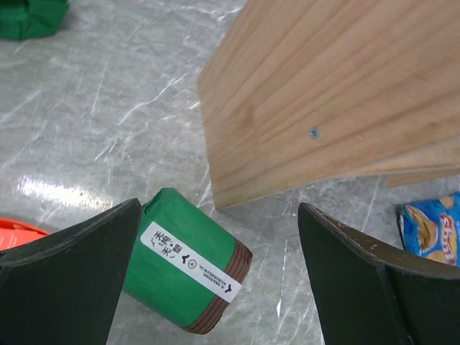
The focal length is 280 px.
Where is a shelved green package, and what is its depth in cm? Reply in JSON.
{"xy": [189, 266], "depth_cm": 24.9}
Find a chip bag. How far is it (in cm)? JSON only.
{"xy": [428, 224], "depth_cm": 51.4}
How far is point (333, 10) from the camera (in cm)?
19.3
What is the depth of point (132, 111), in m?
0.373
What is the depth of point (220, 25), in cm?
47.2
